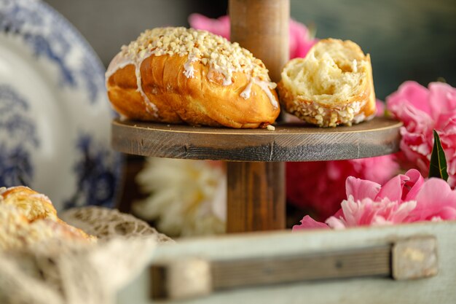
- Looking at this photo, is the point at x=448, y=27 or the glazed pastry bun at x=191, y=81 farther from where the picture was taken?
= point at x=448, y=27
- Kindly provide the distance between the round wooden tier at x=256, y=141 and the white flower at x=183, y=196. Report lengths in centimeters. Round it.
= 28
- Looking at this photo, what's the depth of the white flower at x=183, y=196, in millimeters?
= 791
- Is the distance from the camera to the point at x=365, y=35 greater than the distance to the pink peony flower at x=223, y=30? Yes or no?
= yes
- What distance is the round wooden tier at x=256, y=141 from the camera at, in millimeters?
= 526
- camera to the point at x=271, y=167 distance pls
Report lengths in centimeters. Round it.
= 63
